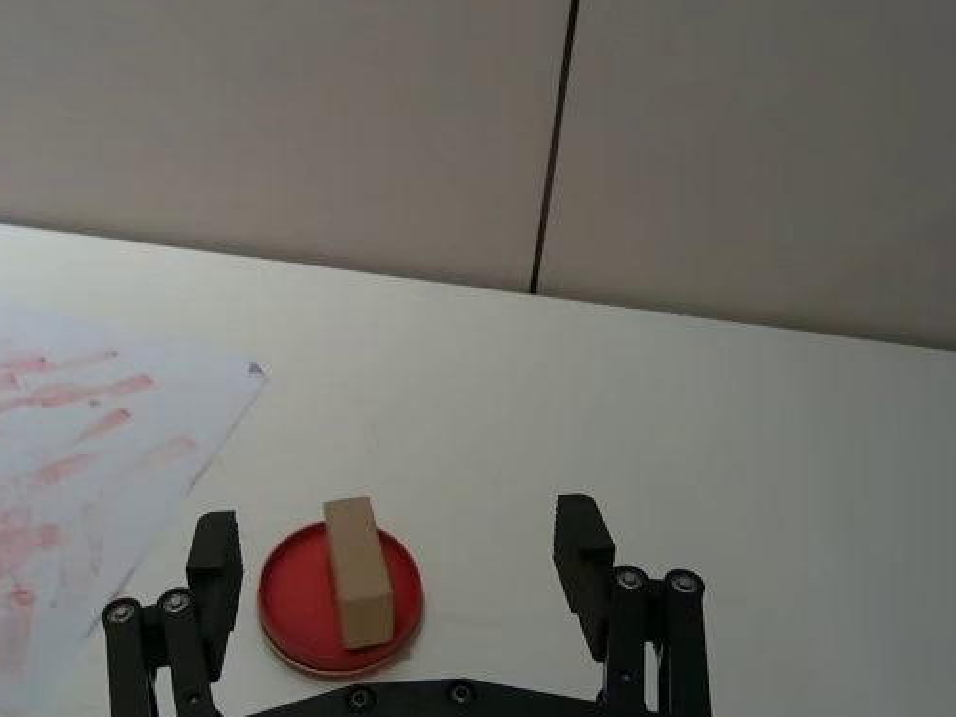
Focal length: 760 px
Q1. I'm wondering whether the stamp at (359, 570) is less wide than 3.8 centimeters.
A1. Yes.

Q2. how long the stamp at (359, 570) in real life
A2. About 5.3 centimeters.

